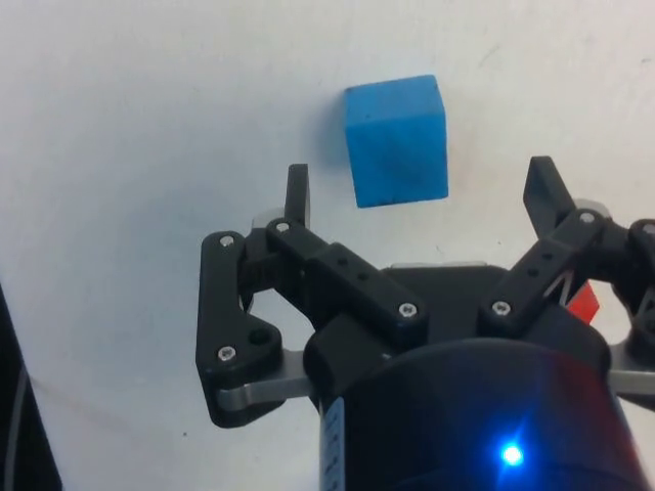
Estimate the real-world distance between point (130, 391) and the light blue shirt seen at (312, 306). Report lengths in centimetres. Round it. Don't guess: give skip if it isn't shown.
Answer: skip
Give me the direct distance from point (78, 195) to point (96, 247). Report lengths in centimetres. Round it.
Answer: 4 cm
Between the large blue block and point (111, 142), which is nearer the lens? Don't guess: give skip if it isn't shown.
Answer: The large blue block
